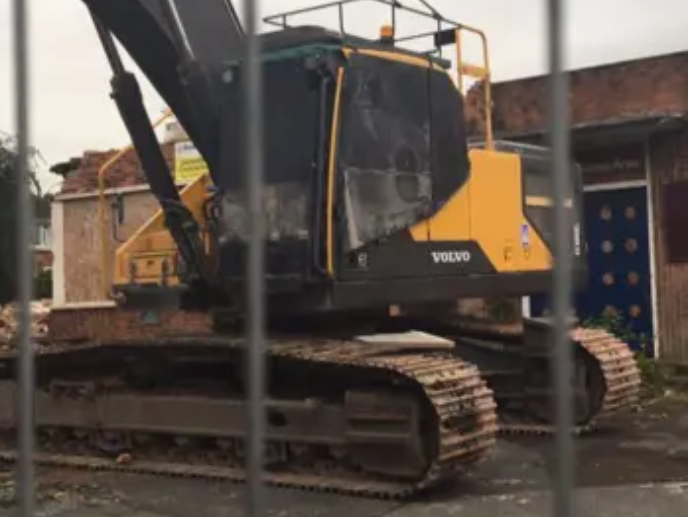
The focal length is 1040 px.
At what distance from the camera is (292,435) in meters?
6.96

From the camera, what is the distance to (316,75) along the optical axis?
655 centimetres

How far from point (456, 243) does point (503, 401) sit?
224 centimetres

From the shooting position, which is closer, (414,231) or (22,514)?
(22,514)

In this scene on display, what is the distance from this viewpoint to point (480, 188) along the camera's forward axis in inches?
286

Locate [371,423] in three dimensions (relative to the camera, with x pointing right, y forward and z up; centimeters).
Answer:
(18, 660, -104)

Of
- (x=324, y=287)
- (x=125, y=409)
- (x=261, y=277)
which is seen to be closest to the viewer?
(x=261, y=277)

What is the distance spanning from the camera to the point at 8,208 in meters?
2.28

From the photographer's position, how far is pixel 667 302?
1220 cm

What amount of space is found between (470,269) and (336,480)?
171 cm

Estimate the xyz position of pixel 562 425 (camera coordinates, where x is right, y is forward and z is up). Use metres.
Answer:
(0.32, 1.50, -0.24)

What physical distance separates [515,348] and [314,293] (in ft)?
8.65

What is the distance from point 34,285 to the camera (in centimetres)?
213

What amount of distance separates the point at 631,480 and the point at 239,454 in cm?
265

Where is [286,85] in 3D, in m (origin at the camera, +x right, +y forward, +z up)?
(-0.36, 6.70, 1.10)

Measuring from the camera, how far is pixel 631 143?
40.6ft

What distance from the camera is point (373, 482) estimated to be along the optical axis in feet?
21.6

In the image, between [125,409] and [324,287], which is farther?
[125,409]

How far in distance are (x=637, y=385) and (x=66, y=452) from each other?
4.66 metres

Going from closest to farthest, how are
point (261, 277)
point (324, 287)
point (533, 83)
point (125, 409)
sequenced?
1. point (261, 277)
2. point (324, 287)
3. point (125, 409)
4. point (533, 83)

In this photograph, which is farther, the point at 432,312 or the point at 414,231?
the point at 432,312

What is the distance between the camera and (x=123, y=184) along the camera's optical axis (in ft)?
46.7

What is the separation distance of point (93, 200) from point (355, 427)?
10.8 meters
